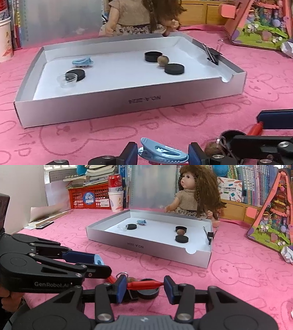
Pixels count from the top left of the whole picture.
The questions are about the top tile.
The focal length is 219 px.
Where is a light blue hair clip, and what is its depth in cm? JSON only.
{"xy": [164, 154], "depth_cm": 15.5}
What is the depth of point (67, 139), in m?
0.21
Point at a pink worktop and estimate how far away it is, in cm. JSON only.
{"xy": [19, 138], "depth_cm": 20.1}
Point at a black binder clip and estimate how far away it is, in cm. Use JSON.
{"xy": [211, 54], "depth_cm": 36.0}
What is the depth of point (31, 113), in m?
0.21
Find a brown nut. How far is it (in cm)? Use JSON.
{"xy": [213, 148], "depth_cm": 18.9}
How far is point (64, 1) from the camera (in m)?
0.49
